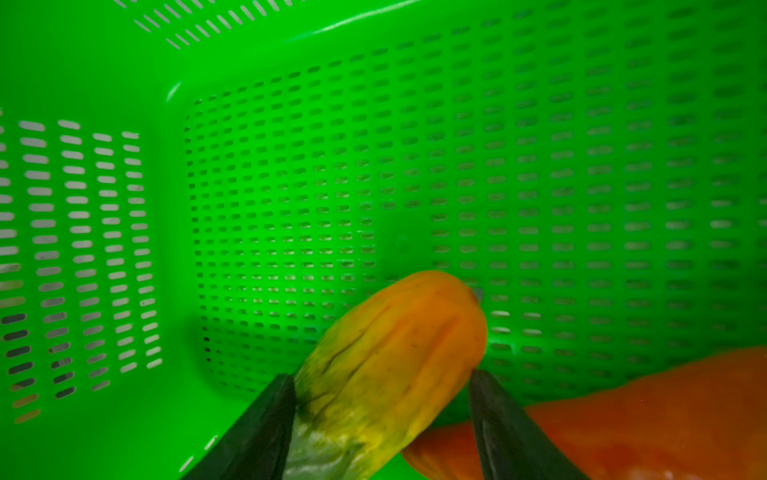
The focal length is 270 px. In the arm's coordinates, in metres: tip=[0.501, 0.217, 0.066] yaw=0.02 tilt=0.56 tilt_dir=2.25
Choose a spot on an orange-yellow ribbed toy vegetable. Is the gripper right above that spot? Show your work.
Orange-yellow ribbed toy vegetable: pixel (390, 364)
Where the gripper would land: (376, 385)
Offset right in the image ≈ 0.005 m
Offset up in the image ≈ 0.009 m
Image right, in the arm's axes = (cos(yaw), sin(yaw)) = (cos(0.02), sin(0.02)) = (1.000, 0.020)
Image up, in the arm's axes = (-sin(yaw), cos(yaw)) = (-0.020, 1.000)
Move = offset right × image right + offset up × image up = 0.005 × (1.000, 0.020) + 0.009 × (-0.020, 1.000) = (0.005, 0.009) m
Goal = tip + move = (0.501, 0.217) + (0.005, 0.009) = (0.506, 0.226) m
Length of the move = √(0.005² + 0.009²) = 0.010 m
Lined up (within 0.02 m)? 0.010 < 0.02, so yes
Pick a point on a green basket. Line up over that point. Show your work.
Green basket: pixel (257, 157)
Where the gripper would land: (376, 385)
Offset right in the image ≈ -0.086 m
Offset up in the image ≈ 0.089 m
Image right, in the arm's axes = (cos(yaw), sin(yaw)) = (cos(0.02), sin(0.02)) = (1.000, 0.020)
Image up, in the arm's axes = (-sin(yaw), cos(yaw)) = (-0.020, 1.000)
Move = offset right × image right + offset up × image up = -0.086 × (1.000, 0.020) + 0.089 × (-0.020, 1.000) = (-0.088, 0.087) m
Goal = tip + move = (0.501, 0.217) + (-0.088, 0.087) = (0.413, 0.304) m
Length of the move = √((-0.088)² + 0.087²) = 0.124 m
Lined up to begin with (within 0.02 m)? 0.124 ≥ 0.02, so no
